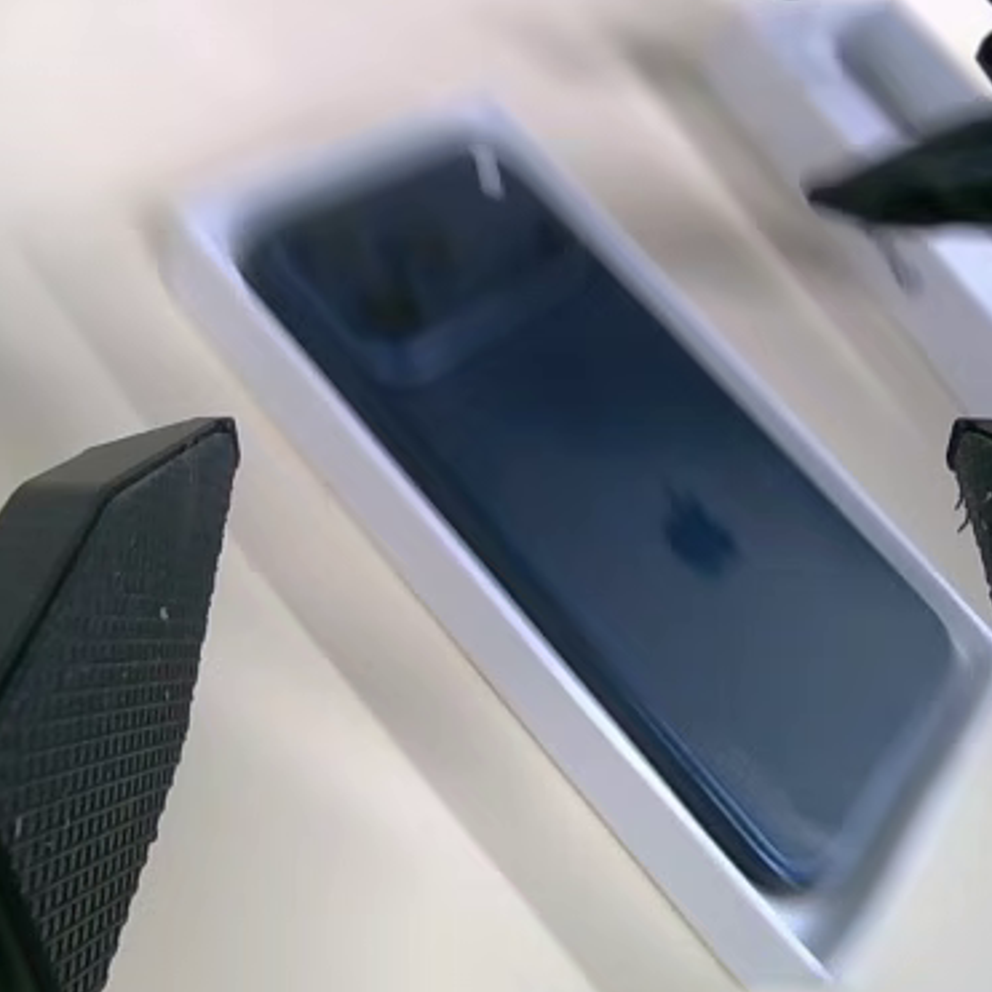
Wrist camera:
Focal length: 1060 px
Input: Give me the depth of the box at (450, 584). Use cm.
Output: roughly 18.5 cm
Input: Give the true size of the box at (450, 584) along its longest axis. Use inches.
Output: roughly 6.9 in
